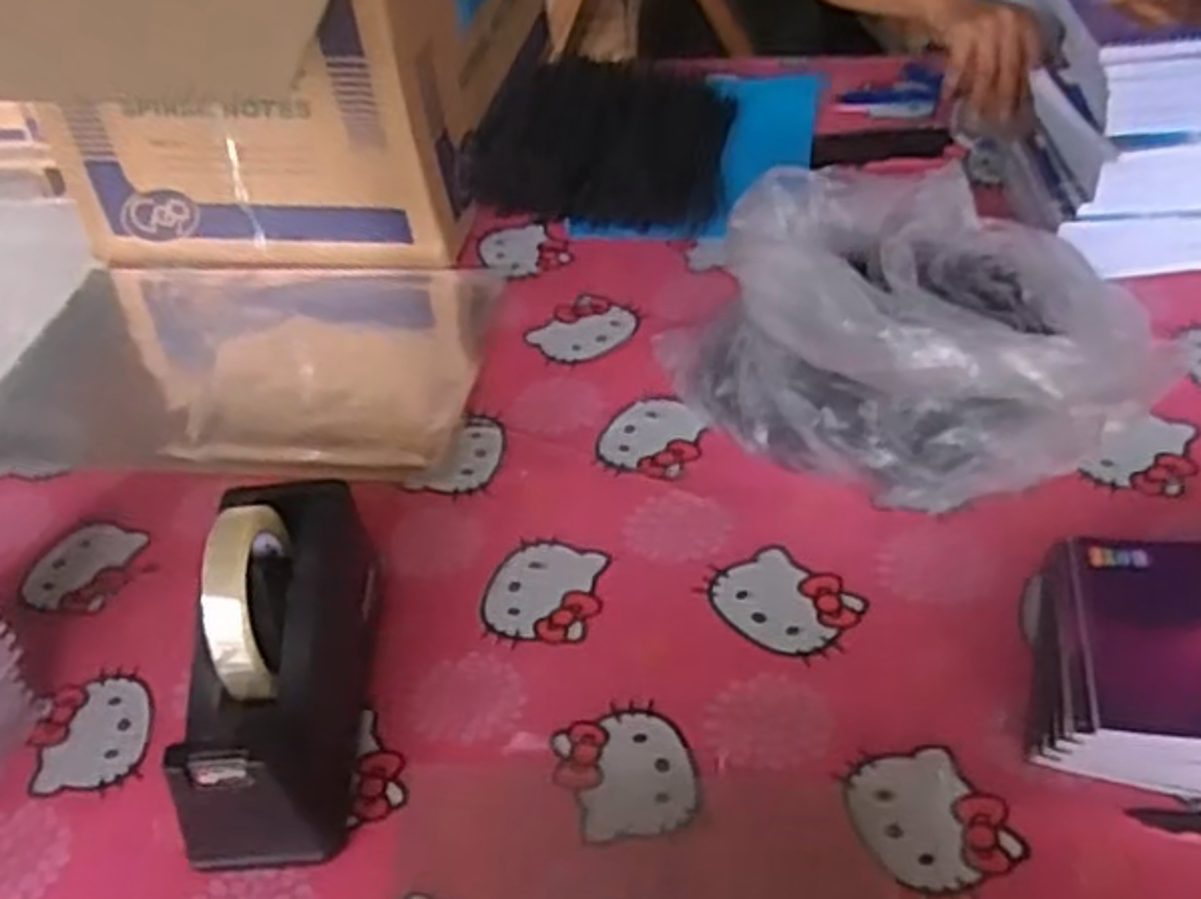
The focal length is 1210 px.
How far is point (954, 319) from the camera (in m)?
0.73
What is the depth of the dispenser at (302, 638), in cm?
65.1
